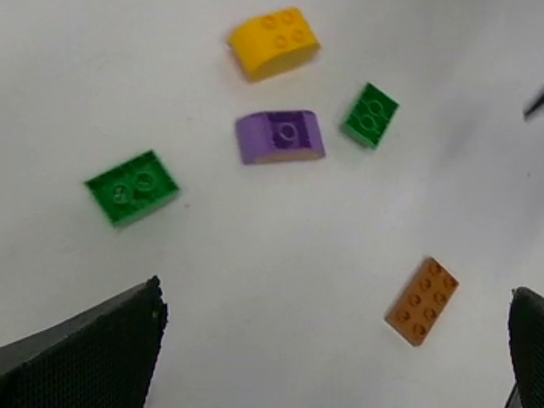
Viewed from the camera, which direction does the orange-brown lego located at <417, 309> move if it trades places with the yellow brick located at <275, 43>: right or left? Left
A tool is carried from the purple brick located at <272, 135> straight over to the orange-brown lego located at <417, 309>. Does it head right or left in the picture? Right
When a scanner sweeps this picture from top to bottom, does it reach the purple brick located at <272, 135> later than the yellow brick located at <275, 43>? Yes
